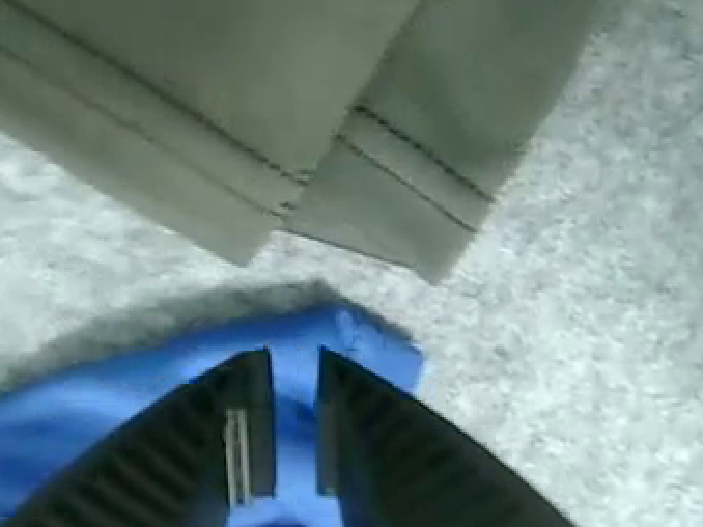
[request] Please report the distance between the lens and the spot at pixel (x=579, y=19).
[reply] About 16.6 cm.
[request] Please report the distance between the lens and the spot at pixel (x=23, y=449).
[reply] About 17.8 cm.
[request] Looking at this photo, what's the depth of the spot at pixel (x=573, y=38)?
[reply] About 16.7 cm.
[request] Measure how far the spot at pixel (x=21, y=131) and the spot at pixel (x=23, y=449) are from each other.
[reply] About 6.1 cm.
